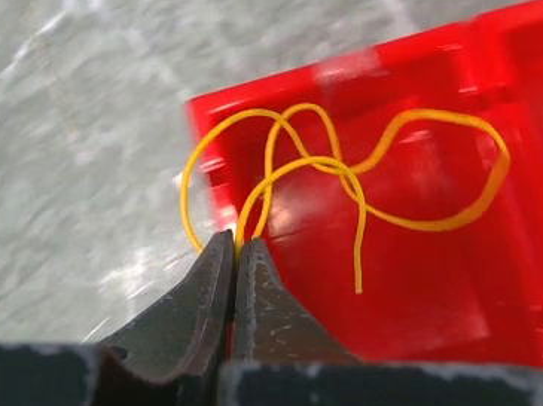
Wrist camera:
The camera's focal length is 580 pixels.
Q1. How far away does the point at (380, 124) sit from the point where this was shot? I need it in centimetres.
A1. I'd estimate 30.9 cm.

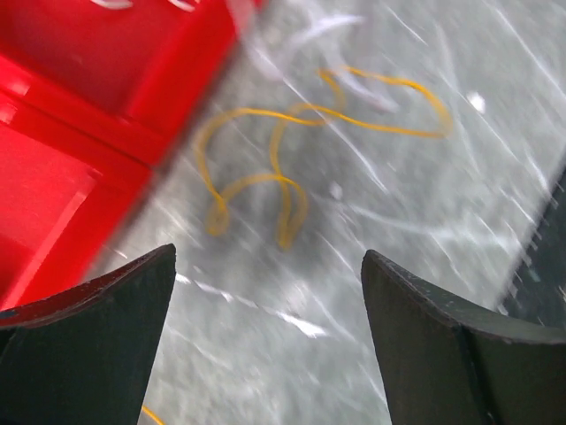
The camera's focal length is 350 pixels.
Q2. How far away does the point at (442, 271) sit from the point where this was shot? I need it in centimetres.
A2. I'd estimate 22.5 cm.

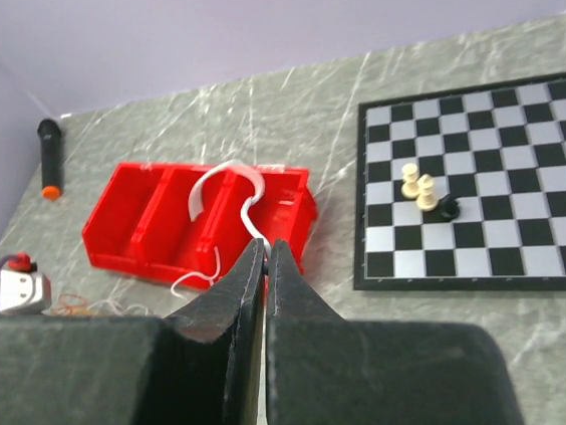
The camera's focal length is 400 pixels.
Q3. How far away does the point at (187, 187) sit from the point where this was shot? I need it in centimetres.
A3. I'd estimate 64.9 cm.

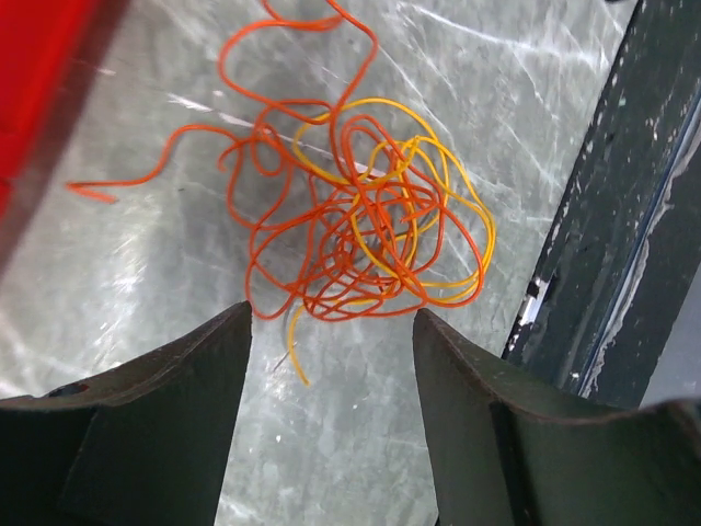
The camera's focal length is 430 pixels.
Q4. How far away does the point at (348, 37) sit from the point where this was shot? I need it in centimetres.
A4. I'd estimate 19.8 cm.

